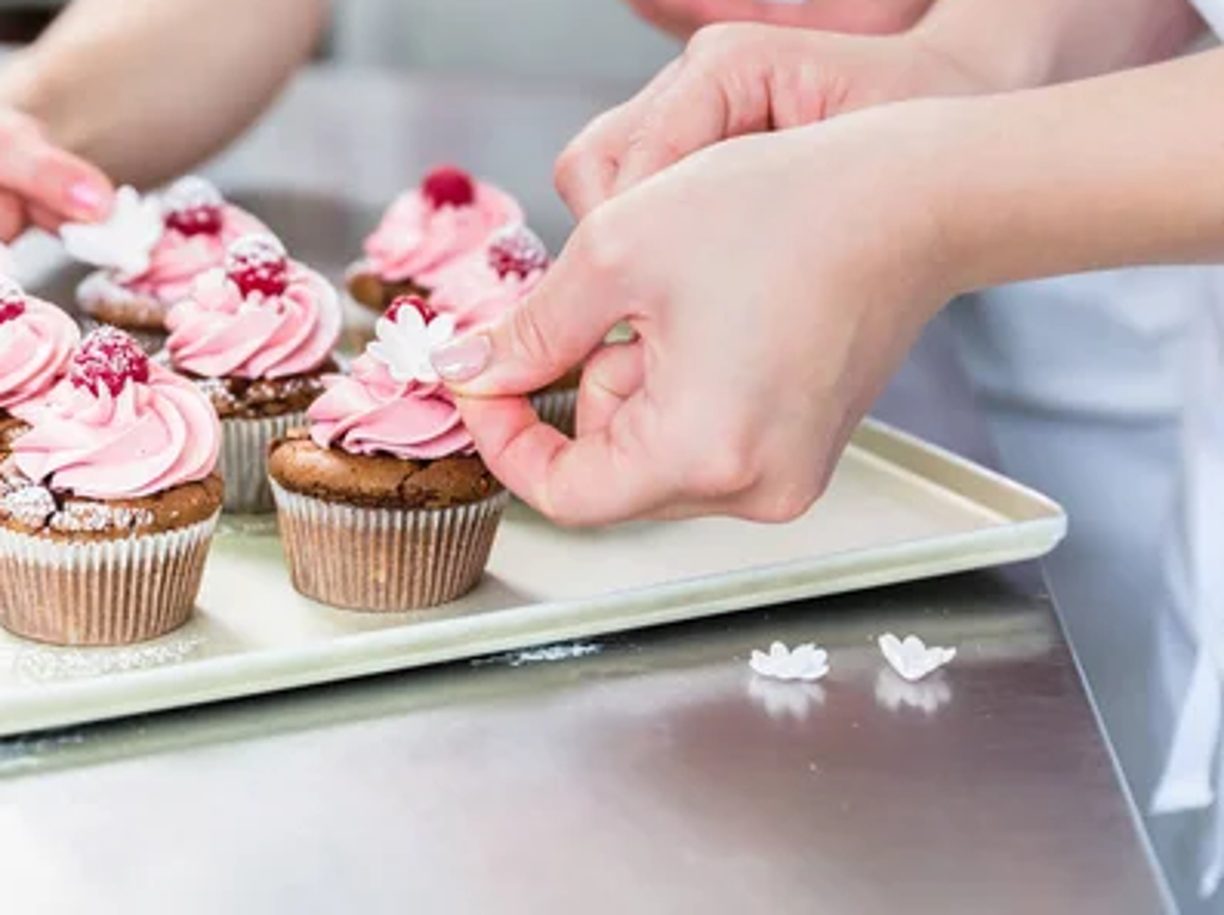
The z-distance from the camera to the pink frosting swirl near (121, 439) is 98.4 cm.
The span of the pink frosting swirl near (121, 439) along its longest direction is 5.5 cm.
